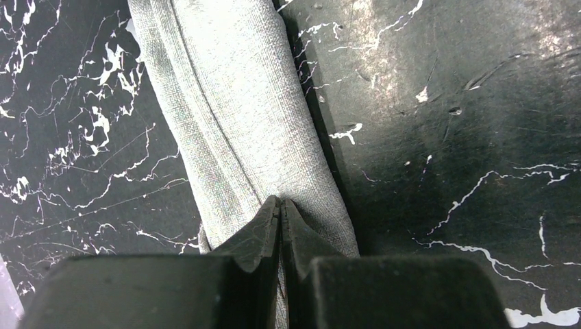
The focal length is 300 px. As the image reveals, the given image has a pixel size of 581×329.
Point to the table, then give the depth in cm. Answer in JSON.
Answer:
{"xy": [445, 137], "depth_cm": 11.6}

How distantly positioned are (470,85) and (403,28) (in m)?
0.033

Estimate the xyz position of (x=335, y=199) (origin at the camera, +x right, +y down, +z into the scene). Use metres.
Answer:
(0.023, 0.015, 0.138)

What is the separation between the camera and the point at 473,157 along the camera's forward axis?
113mm

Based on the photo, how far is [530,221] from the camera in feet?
0.356

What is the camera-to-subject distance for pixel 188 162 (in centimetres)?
16.6

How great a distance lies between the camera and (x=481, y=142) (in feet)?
0.363

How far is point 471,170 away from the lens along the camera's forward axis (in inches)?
4.50

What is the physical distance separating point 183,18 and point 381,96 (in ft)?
0.352

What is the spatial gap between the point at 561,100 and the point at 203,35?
0.486 feet

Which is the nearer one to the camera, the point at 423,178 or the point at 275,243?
the point at 275,243

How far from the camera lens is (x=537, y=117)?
0.331 ft

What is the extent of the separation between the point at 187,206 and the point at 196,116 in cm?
7.2

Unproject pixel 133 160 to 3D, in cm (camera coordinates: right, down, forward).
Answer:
(-11.4, -0.5, 22.1)

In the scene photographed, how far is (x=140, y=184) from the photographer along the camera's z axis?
0.223 meters

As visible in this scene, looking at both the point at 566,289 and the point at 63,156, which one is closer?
the point at 566,289

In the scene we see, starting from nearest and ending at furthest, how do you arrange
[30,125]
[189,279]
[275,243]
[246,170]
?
1. [189,279]
2. [275,243]
3. [246,170]
4. [30,125]

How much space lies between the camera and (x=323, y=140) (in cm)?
14.2
